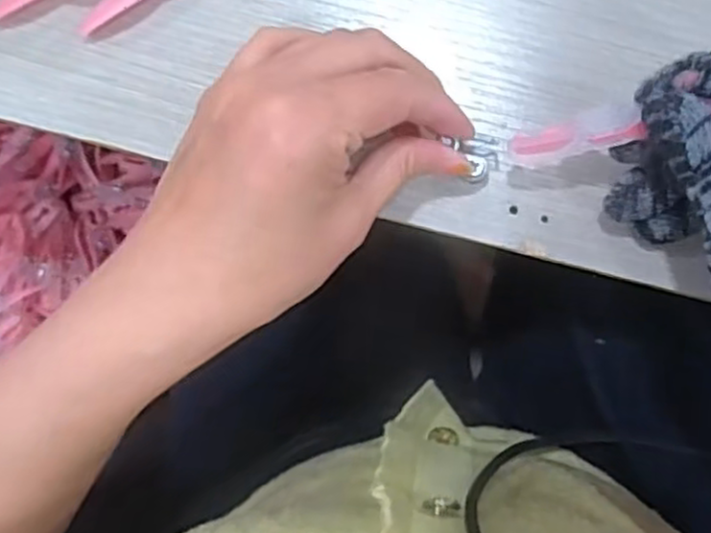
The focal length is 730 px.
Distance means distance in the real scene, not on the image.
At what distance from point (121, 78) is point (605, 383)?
0.925 ft

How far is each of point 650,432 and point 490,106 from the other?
0.694 ft

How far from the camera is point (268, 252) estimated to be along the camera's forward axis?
0.784ft

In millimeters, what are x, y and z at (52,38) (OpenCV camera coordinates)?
(-118, -93, 317)

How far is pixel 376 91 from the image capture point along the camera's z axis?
235 millimetres

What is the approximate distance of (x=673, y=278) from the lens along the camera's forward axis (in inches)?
10.95

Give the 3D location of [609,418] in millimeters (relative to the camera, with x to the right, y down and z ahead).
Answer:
(141, 84, 386)

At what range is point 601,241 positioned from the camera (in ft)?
0.929

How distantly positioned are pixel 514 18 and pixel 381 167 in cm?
9.3

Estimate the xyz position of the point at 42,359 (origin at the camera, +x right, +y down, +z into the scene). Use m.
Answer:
(-0.099, 0.030, 0.262)

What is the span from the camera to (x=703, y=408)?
38.7 cm

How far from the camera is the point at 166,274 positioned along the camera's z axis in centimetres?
24.3

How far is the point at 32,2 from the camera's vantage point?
31.2 cm

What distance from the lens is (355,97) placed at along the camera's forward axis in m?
0.230

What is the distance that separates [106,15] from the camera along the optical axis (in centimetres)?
30.8
